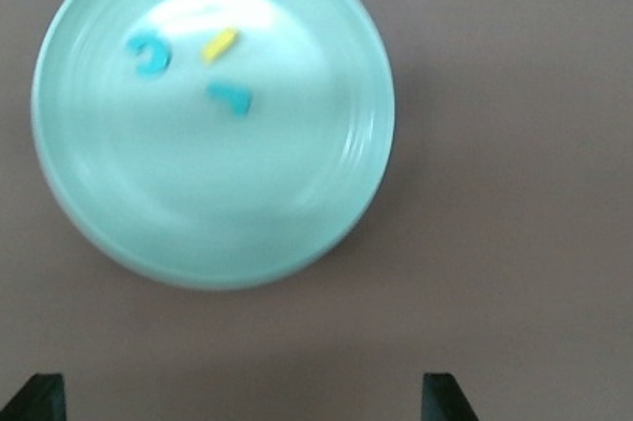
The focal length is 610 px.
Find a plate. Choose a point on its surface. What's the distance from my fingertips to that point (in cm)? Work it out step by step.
Where the fingertips would meet: at (246, 386), depth ~ 16.4 cm
Plate: at (214, 84), depth ~ 34.4 cm
Ahead = object depth - fingertip depth = 34.4 - 16.4 = 18.0 cm
Right of the fingertips ~ -2.9 cm
Down from the fingertips ~ -10.4 cm
Distance = sqrt(ahead**2 + right**2 + down**2) = sqrt(18.0**2 + (-2.9)**2 + (-10.4)**2) = 21.0 cm
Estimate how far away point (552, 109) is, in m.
0.359
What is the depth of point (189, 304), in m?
0.380
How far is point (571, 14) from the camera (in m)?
0.347
